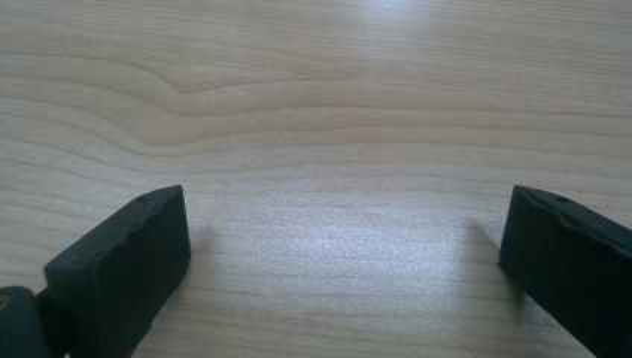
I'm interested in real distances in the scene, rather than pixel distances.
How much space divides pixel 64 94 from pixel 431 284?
149 millimetres

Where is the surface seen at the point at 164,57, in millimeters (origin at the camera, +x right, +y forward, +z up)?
(-62, 134, 51)

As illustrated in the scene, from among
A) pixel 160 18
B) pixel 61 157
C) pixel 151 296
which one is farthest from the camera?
pixel 160 18

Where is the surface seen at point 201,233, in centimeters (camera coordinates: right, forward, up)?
(-3.5, 10.1, -1.7)

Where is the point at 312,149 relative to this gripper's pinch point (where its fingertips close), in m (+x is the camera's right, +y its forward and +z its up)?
(-0.010, 0.001, 0.019)

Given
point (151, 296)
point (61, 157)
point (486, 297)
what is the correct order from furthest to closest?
point (61, 157) → point (486, 297) → point (151, 296)

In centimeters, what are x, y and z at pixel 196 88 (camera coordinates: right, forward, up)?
(-4.6, 12.6, 3.6)

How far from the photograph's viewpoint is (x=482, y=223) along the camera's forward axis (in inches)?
3.99

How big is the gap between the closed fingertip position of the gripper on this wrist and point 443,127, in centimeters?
4.7

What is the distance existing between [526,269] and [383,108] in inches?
2.76

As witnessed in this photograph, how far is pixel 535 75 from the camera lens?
12.8 centimetres

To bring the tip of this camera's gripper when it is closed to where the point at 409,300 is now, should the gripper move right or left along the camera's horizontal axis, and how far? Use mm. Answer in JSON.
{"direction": "right", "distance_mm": 18}

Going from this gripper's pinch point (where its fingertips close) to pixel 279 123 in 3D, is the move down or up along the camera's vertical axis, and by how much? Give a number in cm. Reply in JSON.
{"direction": "up", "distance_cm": 2.9}

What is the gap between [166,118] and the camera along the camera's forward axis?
4.72 inches

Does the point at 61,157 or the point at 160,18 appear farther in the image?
the point at 160,18

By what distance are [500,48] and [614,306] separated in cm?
11.1

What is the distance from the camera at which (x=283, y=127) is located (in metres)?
0.118

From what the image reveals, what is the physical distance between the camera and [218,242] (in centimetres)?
9.9

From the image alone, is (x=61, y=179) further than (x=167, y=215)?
Yes

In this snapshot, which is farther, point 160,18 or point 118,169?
point 160,18

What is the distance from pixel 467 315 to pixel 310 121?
79 mm

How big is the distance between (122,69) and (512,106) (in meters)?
0.154

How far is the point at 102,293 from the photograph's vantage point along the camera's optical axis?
0.056m

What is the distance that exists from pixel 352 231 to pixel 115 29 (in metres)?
0.135

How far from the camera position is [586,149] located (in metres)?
0.113

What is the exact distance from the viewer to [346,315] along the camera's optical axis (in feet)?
0.295

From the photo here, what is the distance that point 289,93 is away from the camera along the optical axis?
12.5cm
